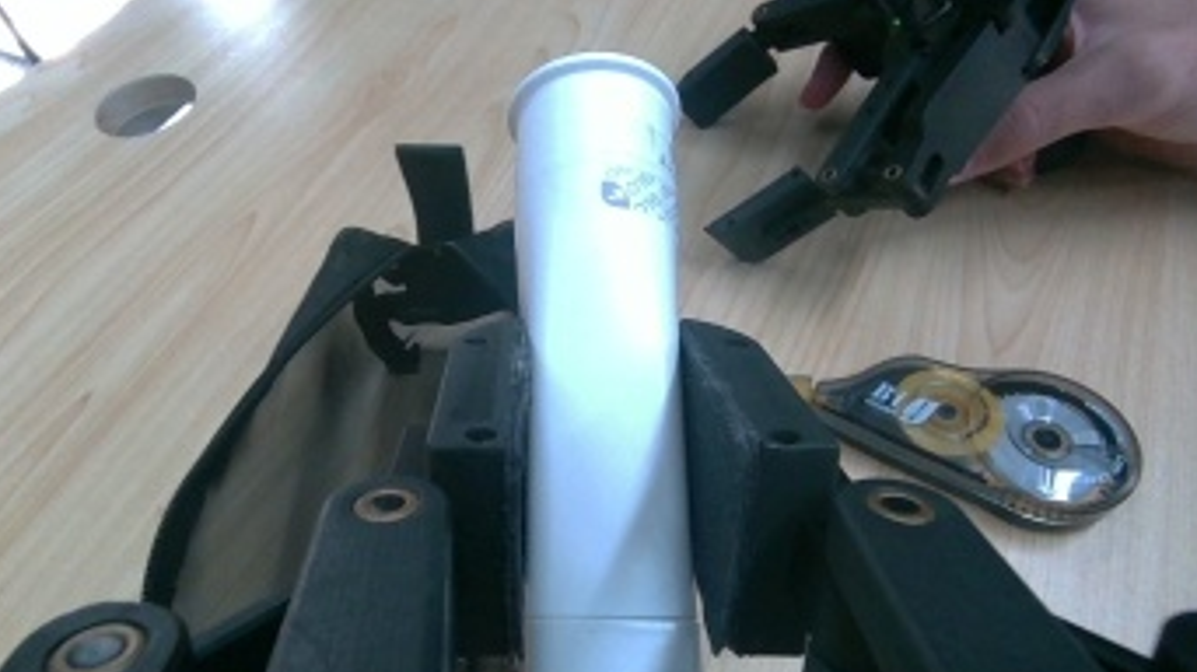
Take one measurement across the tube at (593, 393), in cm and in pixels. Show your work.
Actual size ≈ 1.9 cm
Endpoints: (534, 395), (681, 392)
Apparent size = √((681 − 534)² + (395 − 392)²) = 147 px
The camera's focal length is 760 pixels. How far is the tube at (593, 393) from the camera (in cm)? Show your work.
Depth = focal length × actual size / apparent size = 760 × 1.9 / 147 = 9.8 cm
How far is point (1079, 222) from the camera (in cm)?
28.5
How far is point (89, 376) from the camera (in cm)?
27.8
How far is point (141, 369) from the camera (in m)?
0.28
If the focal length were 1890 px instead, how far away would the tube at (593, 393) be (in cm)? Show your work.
Depth = focal length × actual size / apparent size = 1890 × 1.9 / 147 = 24.4 cm
